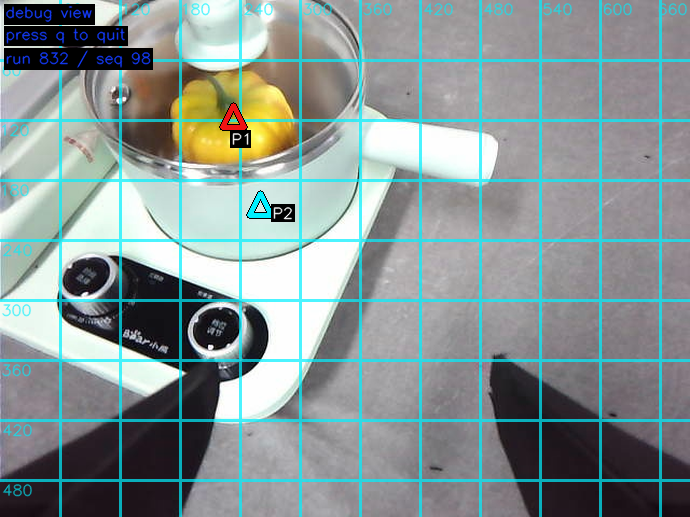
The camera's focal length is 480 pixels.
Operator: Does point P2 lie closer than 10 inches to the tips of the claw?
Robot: yep
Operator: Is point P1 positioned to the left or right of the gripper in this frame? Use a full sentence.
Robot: To center on point P1, the arm must translate left.
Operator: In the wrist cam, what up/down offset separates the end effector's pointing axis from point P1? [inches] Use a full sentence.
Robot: Looking through the wrist camera, the vertical separation between the gripper's forward line and point P1 is 1.7 inches up.
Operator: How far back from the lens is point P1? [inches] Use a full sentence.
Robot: The distance from the camera to point P1 is 12.2 inches.
